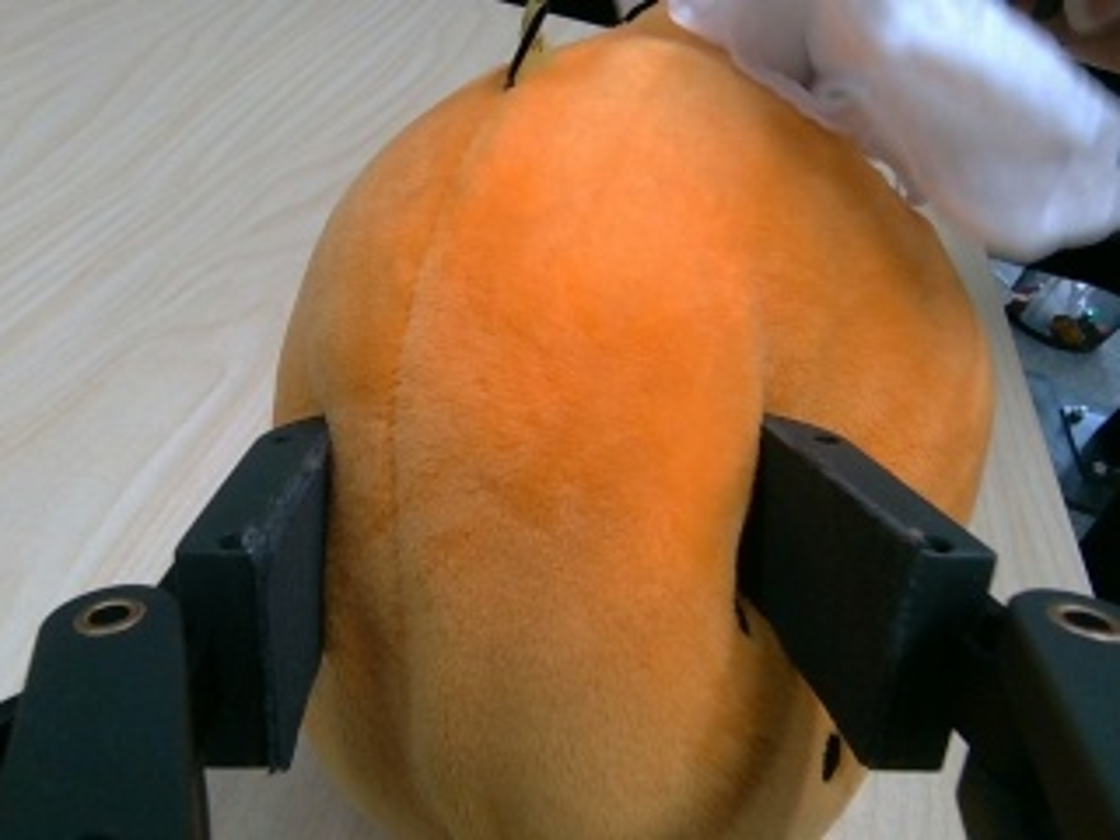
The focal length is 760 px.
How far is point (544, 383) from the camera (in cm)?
8.0
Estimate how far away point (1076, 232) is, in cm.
10.1
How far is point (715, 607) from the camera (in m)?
0.08
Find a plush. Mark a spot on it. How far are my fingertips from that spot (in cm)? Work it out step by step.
Where the fingertips would meet: at (540, 470), depth ≈ 11.4 cm
Plush: at (628, 267), depth ≈ 8.3 cm
Ahead = object depth - fingertip depth = 8.3 - 11.4 = -3.1 cm
Right of the fingertips ≈ 0.7 cm
Down from the fingertips ≈ -2.4 cm
Distance = √(ahead² + right² + down²) = √((-3.1)² + 0.7² + (-2.4)²) = 4.0 cm
